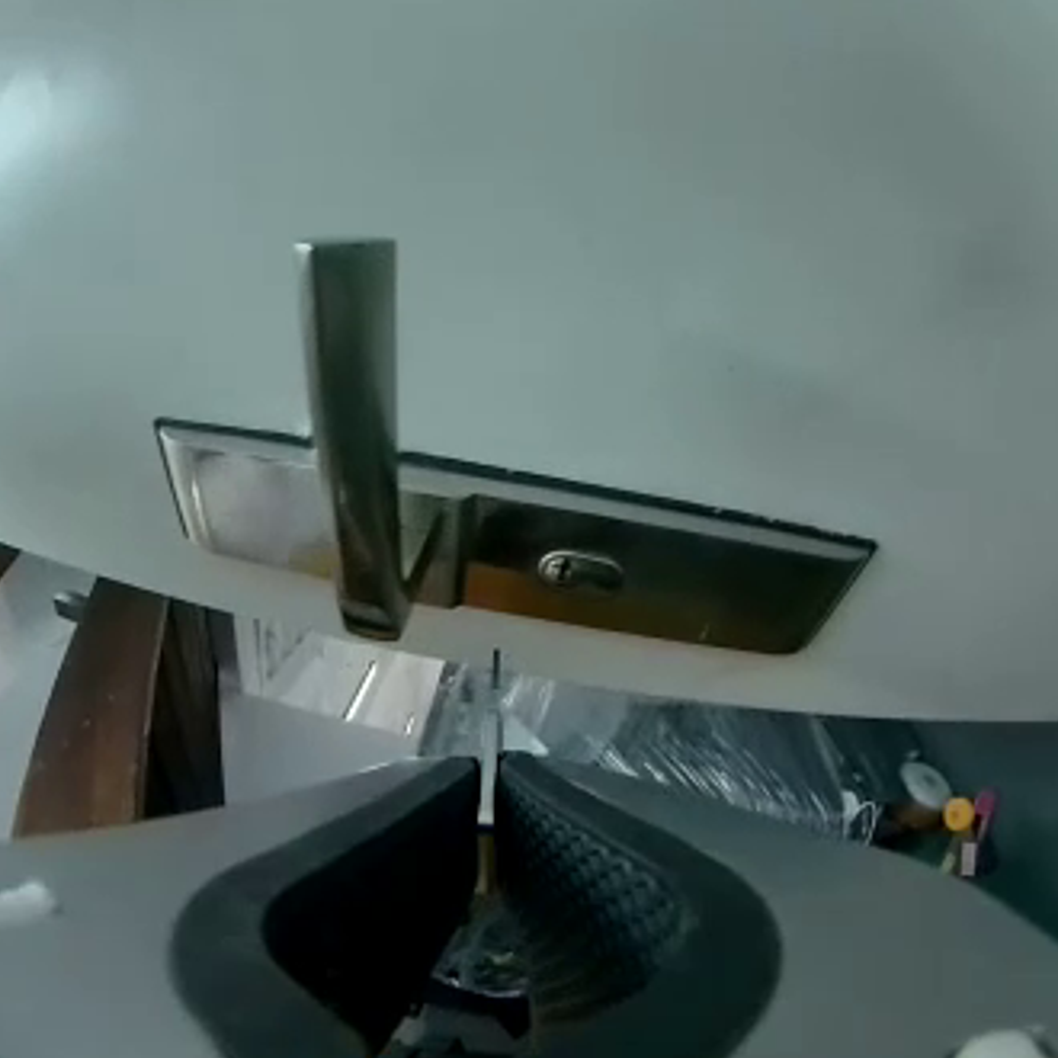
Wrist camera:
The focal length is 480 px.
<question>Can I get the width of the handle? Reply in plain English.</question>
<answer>The width across the handle works out to 21 millimetres.</answer>
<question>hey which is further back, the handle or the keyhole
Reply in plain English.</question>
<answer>Looking at the handle and the keyhole, the one further back is the keyhole.</answer>
